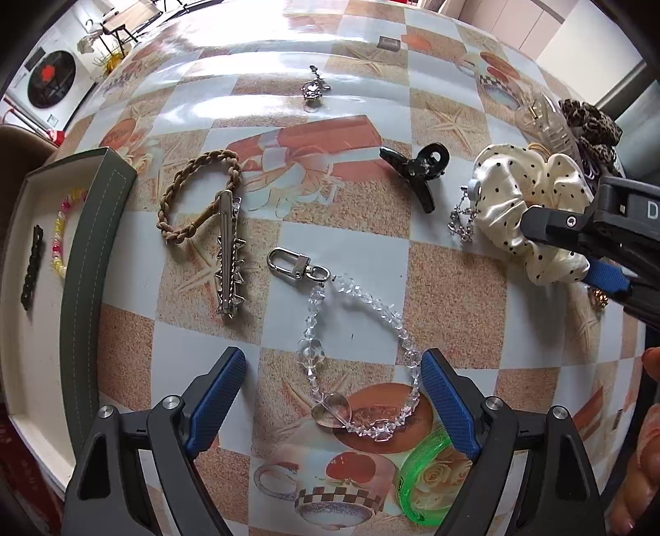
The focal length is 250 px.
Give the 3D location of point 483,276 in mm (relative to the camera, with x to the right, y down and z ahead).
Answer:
(85, -3, 125)

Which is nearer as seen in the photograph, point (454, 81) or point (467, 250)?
point (467, 250)

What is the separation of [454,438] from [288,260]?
107 millimetres

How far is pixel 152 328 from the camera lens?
11.7cm

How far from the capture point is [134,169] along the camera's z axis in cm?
12.5

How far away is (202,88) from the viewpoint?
141 millimetres

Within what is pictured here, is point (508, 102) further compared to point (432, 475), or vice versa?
point (508, 102)

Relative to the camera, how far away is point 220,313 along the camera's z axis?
117mm

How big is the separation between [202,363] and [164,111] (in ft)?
0.641

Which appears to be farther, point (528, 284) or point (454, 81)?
point (454, 81)

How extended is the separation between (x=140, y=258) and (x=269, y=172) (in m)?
0.094

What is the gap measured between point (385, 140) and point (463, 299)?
0.103 m

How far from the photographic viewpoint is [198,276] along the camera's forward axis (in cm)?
12.2

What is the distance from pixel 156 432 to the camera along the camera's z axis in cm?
5.3

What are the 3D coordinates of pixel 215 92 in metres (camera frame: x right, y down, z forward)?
(-0.090, -0.146, 0.140)

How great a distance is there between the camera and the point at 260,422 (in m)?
0.112

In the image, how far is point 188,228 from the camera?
0.383ft
